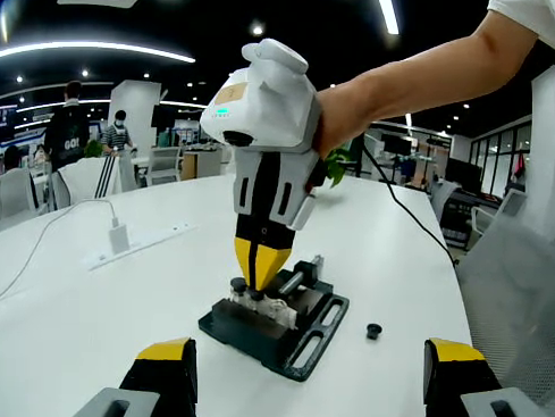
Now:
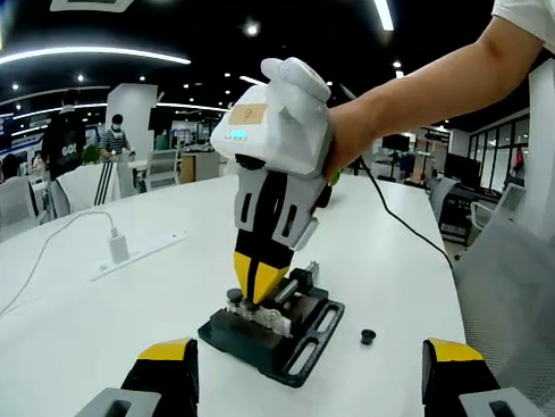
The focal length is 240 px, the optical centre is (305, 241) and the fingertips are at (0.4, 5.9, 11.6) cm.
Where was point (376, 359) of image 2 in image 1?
[382, 354]
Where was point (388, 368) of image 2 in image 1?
[393, 365]
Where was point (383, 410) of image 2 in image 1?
[389, 406]
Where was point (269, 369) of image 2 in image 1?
[272, 362]
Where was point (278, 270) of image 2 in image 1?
[277, 252]
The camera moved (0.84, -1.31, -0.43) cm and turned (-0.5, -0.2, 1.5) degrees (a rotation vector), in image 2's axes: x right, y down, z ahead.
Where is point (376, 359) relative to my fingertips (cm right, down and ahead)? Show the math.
Same point in image 1: (382, 354)
Lens distortion: large, but it mostly cancels out here
Corrected for the turn = (382, 354) rotated by (0.5, 0.2, -1.5) degrees = (386, 350)
Shift in x = 386 − 376 = 10 px
Pixels from centre = 386 − 305 = 81 px
Depth = (focal length × move right − pixels from centre × move ahead) ÷ shift = (240 × 0.84 − 81 × (-0.43)) ÷ 10 = (201.6 − (-34.83)) ÷ 10 = 236.43 ÷ 10 = 23.6 cm
Right of the camera ≈ 7.9 cm
Down from the camera ≈ 13.1 cm
From the fingertips = (right, down, depth) − fingertips = (7.9, 13.1, 23.6) − (0.4, 5.9, 11.6) = (7.5, 7.2, 12.0) cm
Between the fingers? no
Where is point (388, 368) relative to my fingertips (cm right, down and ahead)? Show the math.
Same point in image 1: (393, 365)
Lens distortion: too large to triangulate
Depth ≈ 22.8 cm
Right of the camera ≈ 9.2 cm
Down from the camera ≈ 14.1 cm
From the fingertips = (right, down, depth) − fingertips = (9.2, 14.1, 22.8) − (0.4, 5.9, 11.6) = (8.8, 8.2, 11.2) cm
Between the fingers? no
